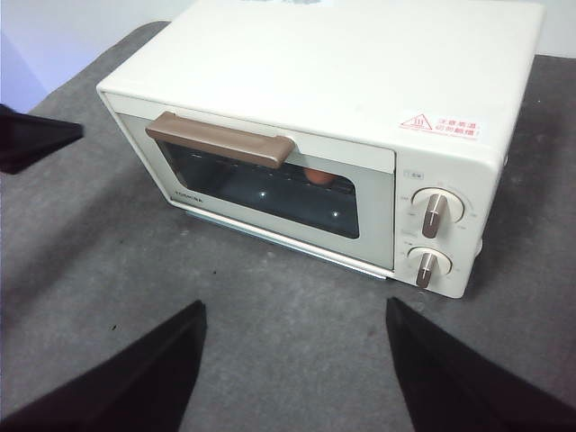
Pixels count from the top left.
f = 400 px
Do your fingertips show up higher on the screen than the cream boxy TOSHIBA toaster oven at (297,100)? No.
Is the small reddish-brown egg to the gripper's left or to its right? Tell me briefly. Hmm, right.
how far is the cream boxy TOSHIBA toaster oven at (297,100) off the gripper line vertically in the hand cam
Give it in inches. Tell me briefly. The cream boxy TOSHIBA toaster oven is 1.6 inches up.
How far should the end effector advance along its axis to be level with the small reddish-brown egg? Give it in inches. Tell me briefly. Still 9.6 inches.
